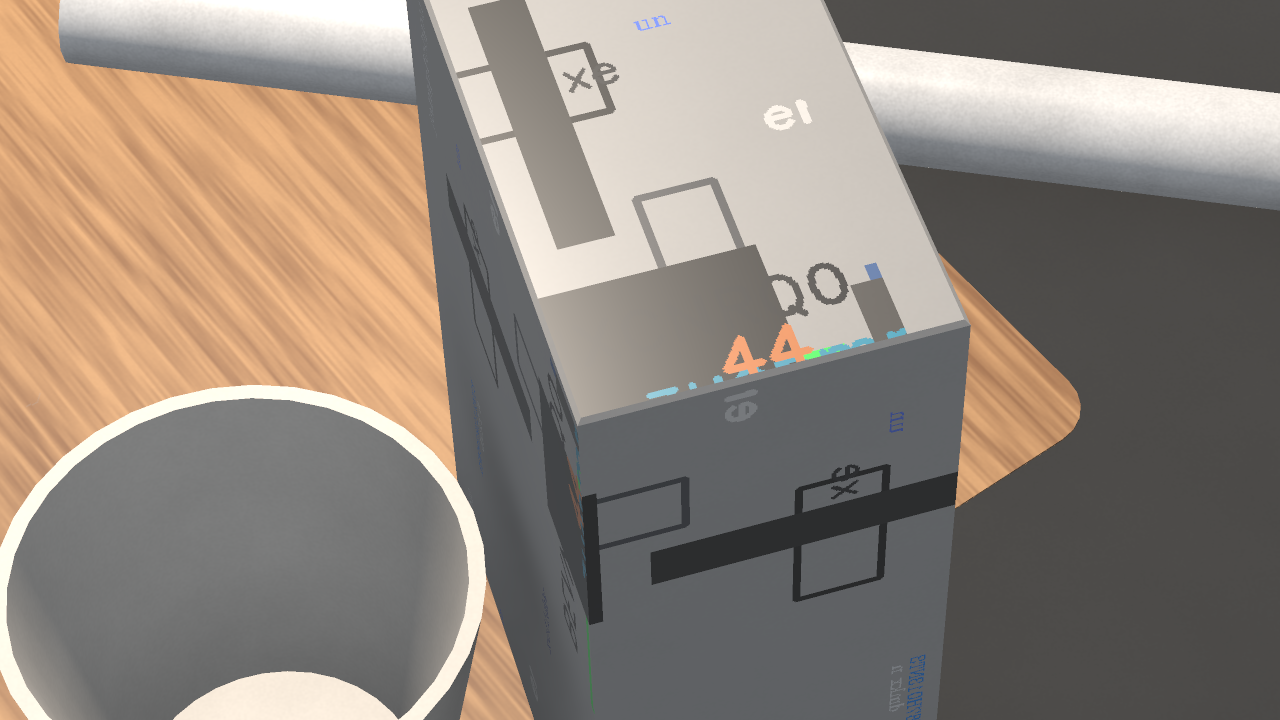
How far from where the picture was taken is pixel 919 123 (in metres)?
0.764

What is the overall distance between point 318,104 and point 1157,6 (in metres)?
0.188

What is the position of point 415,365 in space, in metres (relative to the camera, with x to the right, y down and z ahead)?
(-0.047, 0.001, 0.754)

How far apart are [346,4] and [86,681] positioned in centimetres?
18.1

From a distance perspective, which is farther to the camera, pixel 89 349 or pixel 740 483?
pixel 89 349

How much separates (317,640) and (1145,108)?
0.682ft

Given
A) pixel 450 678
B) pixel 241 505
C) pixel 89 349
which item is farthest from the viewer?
pixel 89 349

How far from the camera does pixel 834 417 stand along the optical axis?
55.9 cm

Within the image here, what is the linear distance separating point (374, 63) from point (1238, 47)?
0.627ft

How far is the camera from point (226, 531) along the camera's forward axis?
0.677 m

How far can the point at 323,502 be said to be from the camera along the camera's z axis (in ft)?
2.200

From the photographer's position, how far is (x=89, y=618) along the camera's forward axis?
0.665 m

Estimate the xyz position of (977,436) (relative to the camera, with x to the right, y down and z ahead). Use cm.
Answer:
(6.9, 1.6, 74.0)

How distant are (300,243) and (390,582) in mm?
122

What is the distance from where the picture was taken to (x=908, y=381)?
1.829 feet

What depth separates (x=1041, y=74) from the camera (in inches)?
30.11

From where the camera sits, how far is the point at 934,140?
765 millimetres

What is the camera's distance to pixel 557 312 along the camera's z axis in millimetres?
553

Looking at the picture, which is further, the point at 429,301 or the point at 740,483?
the point at 429,301

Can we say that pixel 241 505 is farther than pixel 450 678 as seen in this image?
Yes

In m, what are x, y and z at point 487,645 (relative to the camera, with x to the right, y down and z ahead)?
(-0.030, 0.056, 0.712)

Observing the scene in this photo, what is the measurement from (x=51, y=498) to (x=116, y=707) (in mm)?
54

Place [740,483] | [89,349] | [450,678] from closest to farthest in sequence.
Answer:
[740,483]
[450,678]
[89,349]
